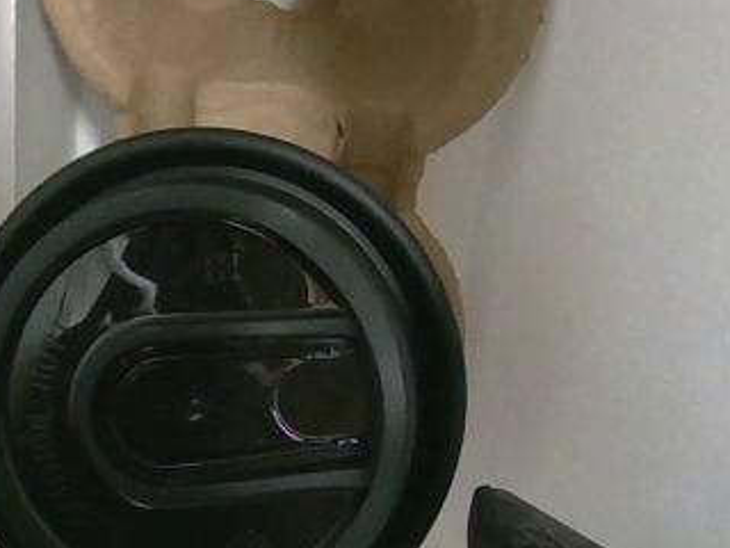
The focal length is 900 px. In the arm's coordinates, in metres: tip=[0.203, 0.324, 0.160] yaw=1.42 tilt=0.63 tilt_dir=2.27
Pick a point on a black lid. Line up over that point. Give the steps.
Black lid: pixel (208, 361)
Spot straight below the gripper: (211, 508)
Offset right in the picture ≈ 0.002 m
Offset up in the picture ≈ 0.024 m
Picture right, in the arm's axes = (cos(yaw), sin(yaw)) = (cos(1.42), sin(1.42)) = (0.150, 0.989)
Picture up, in the arm's axes = (-sin(yaw), cos(yaw)) = (-0.989, 0.150)
Move = offset right × picture right + offset up × picture up = 0.002 × (0.150, 0.989) + 0.024 × (-0.989, 0.150) = (-0.023, 0.006) m
New position = tip + move = (0.203, 0.324) + (-0.023, 0.006) = (0.180, 0.330) m
Distance to move = √((-0.023)² + 0.006²) = 0.024 m
Lined up before the move (within 0.02 m)? 0.024 ≥ 0.02, so no
